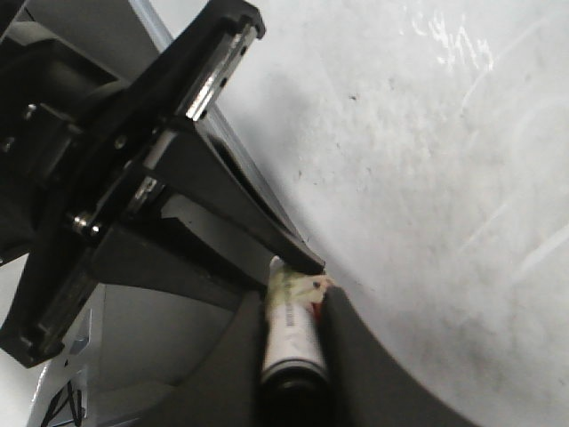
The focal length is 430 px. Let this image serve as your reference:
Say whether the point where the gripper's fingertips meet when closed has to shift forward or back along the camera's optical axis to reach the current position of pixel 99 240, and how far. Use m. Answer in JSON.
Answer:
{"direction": "forward", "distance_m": 0.037}

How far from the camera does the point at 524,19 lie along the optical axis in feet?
0.57

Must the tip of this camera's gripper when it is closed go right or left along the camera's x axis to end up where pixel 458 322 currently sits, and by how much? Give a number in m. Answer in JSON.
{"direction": "right", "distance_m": 0.076}

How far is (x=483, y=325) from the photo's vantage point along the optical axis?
19.0 centimetres

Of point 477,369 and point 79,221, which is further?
point 477,369

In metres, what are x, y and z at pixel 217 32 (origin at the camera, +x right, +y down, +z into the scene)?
(-0.027, -0.066, 0.167)

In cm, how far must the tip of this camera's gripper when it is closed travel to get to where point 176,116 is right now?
8.6

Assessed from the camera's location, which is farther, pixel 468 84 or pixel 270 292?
pixel 468 84

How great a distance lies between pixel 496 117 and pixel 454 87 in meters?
0.02

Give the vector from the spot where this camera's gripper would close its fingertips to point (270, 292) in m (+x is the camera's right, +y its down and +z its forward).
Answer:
(-0.006, -0.006, 0.010)

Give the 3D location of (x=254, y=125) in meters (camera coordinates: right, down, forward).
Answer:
(-0.023, -0.053, 0.297)

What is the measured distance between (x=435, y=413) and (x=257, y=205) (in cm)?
10.4

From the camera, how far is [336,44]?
241 mm

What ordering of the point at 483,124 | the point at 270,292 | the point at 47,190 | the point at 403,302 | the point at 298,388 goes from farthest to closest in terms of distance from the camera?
the point at 403,302 → the point at 483,124 → the point at 47,190 → the point at 270,292 → the point at 298,388

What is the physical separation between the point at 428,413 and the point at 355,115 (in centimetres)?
18.9

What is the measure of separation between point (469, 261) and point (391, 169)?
5.7cm

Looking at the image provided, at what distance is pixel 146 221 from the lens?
6.22 inches

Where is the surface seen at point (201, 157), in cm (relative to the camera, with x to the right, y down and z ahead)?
(-3.0, -1.6, 15.1)

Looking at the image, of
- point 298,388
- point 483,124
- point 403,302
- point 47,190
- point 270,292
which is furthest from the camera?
point 403,302

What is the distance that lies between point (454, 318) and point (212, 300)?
0.11 m

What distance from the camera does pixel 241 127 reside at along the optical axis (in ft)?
1.01

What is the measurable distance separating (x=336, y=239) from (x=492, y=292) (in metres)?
0.09

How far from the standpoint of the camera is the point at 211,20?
0.541ft

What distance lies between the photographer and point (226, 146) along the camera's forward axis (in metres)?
0.17

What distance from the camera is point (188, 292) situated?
0.16 metres

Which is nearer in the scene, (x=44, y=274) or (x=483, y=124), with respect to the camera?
(x=44, y=274)

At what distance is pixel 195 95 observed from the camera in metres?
0.16
